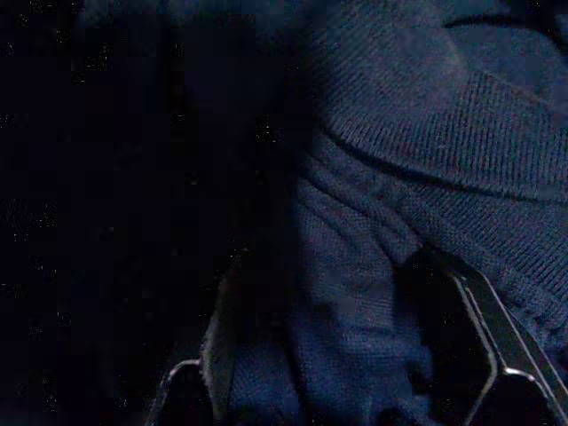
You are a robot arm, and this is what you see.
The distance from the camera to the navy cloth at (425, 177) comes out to 8.4cm.
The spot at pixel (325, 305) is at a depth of 8.7cm.
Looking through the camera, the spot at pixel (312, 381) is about 8.6cm away.
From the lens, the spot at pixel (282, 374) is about 8.8cm away.
